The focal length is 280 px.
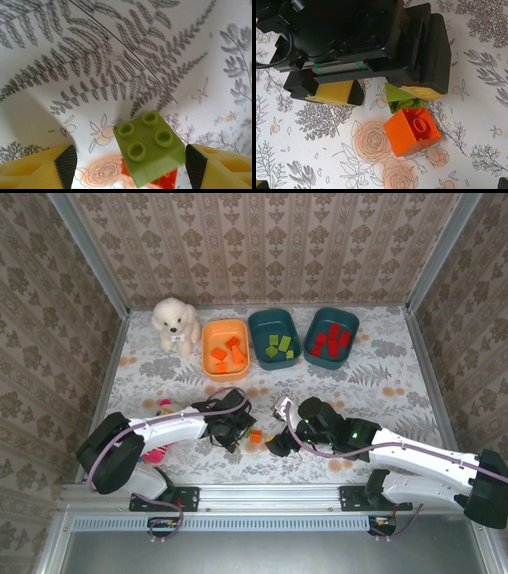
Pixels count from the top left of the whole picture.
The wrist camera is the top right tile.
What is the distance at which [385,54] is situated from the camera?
0.150 meters

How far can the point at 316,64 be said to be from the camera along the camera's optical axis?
0.180m

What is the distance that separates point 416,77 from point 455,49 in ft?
0.441

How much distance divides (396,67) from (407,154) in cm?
10.9

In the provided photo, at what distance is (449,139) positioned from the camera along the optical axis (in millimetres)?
249

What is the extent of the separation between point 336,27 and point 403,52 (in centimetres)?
4.1

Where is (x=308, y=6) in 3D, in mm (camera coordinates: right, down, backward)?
(-38, -46, -145)

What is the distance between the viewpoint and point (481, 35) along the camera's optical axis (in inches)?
11.26

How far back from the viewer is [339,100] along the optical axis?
0.799 feet

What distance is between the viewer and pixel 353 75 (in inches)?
6.79

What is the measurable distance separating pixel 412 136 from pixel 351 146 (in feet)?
0.214

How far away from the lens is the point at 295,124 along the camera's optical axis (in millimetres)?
279

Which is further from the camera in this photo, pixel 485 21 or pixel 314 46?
pixel 485 21

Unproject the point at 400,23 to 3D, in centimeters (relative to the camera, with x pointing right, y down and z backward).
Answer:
(1.1, -4.2, -16.3)

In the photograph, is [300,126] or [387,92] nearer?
[387,92]

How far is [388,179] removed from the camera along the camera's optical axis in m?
0.244
